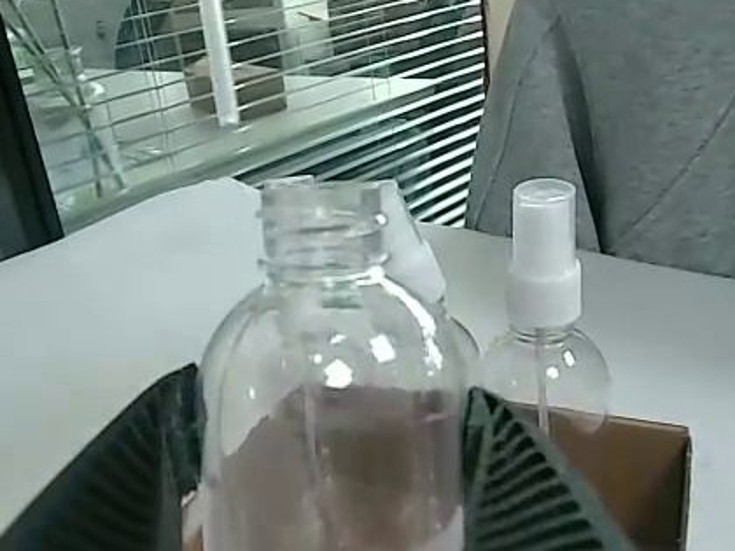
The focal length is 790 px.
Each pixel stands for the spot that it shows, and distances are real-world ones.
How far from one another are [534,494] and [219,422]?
4.6cm

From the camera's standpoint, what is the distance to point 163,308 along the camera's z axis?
569 mm

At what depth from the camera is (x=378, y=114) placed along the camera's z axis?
1076mm

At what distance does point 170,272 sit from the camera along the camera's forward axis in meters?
0.629

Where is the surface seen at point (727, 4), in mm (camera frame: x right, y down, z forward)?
(177, -134, 406)

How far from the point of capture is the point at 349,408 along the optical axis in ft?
0.378

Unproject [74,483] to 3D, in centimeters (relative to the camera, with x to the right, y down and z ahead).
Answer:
(-3.6, 2.6, 9.7)

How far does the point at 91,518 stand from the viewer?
0.093 m

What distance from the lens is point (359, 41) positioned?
3.406ft

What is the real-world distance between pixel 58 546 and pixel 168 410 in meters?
0.030

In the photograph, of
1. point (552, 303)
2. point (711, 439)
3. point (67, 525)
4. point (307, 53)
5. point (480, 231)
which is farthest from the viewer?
point (307, 53)

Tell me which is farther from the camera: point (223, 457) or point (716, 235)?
point (716, 235)

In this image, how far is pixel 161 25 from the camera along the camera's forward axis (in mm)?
831

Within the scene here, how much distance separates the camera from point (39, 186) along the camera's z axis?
758 mm

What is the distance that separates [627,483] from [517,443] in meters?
0.216

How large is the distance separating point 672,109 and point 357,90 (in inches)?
25.61

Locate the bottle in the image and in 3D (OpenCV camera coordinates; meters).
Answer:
[326, 501], at (-0.006, 0.033, 0.116)
